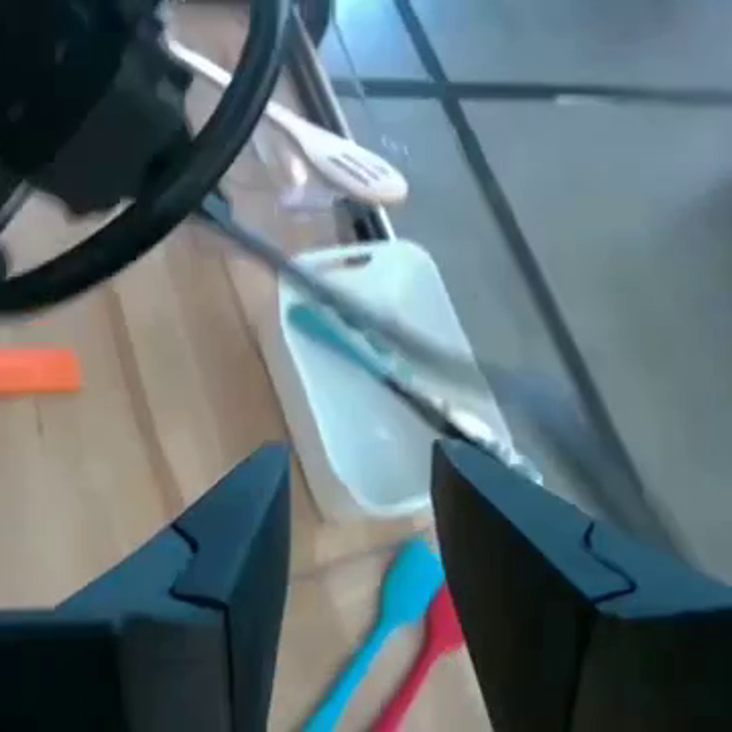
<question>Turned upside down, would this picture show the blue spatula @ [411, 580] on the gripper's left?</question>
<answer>yes</answer>
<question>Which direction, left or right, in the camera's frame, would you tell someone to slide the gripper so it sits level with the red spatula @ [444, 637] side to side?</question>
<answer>right</answer>
